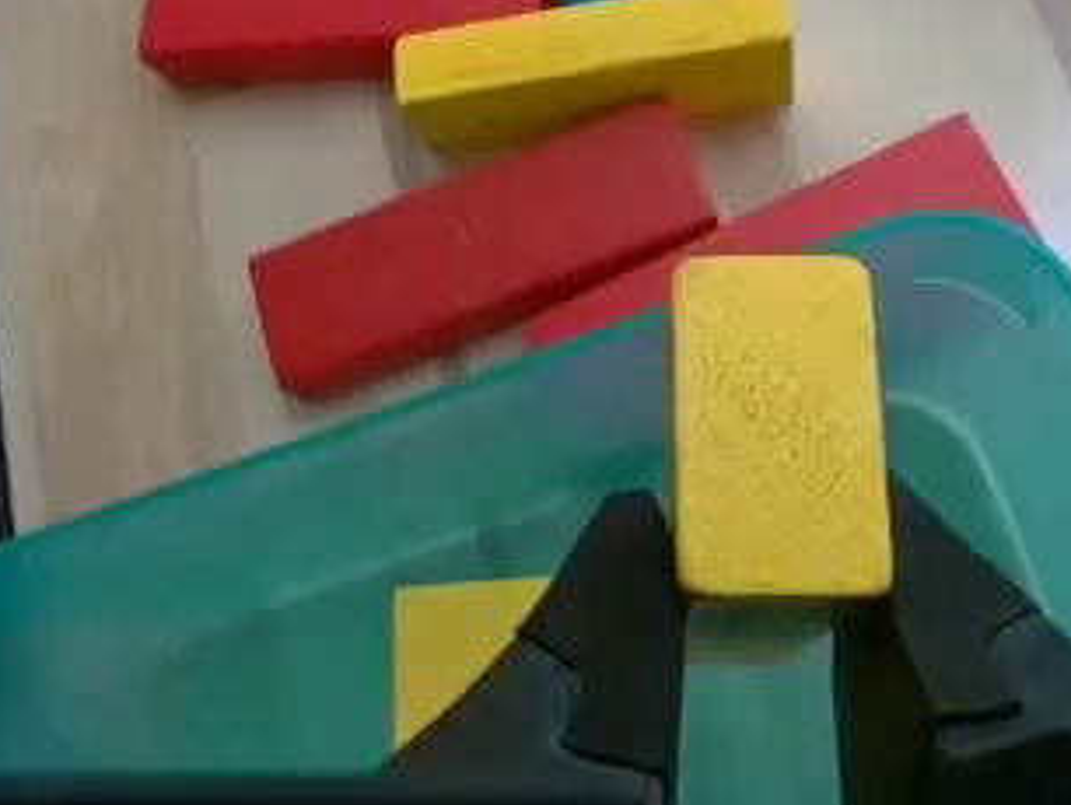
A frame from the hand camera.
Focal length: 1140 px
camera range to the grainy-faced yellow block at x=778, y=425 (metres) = 0.086
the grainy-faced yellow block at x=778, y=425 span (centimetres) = 2.6
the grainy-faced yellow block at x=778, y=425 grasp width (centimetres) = 1.6
